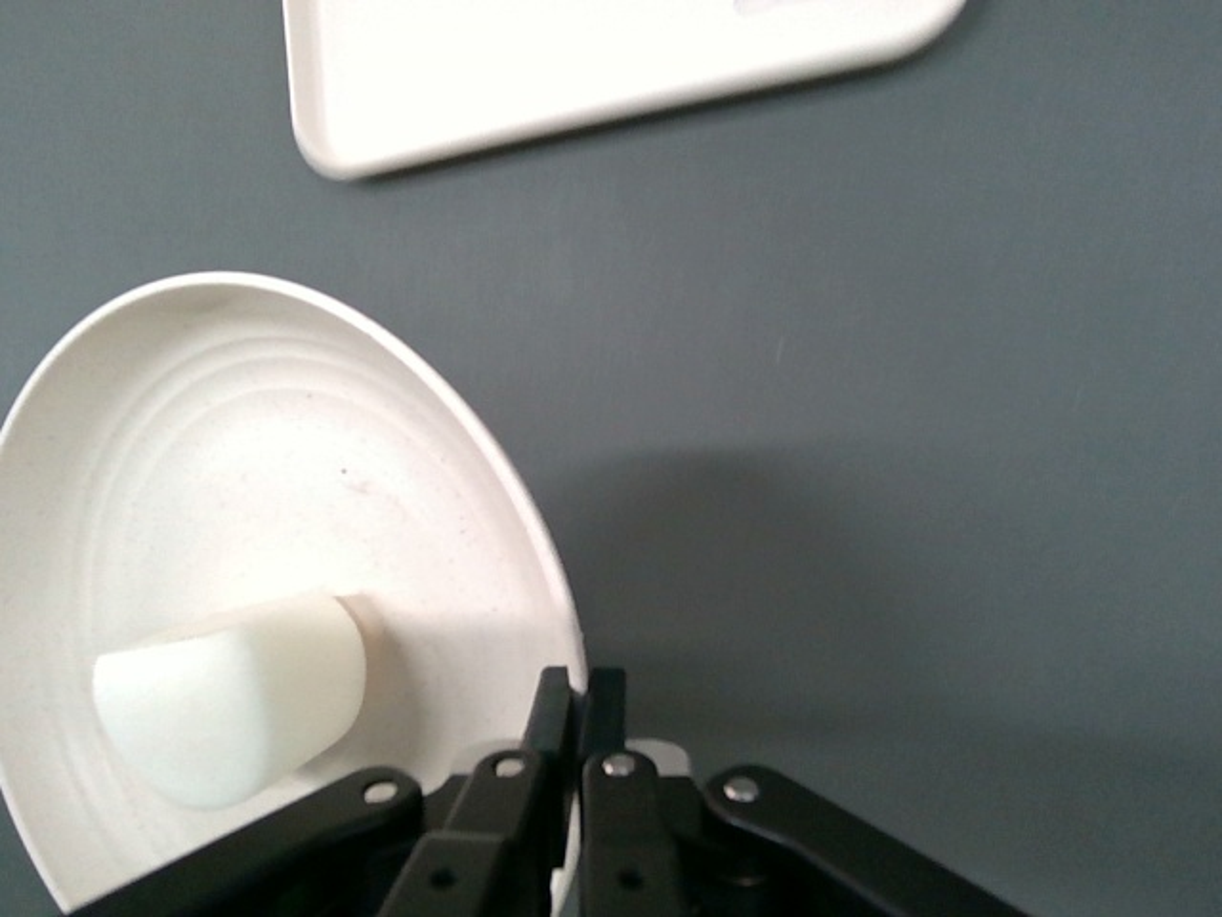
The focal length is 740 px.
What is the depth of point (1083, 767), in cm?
26.2
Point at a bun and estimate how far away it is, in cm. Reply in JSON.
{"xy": [230, 698], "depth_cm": 15.7}
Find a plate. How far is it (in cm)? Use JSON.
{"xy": [249, 478], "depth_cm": 20.0}
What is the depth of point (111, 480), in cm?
20.7
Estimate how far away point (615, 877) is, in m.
0.09
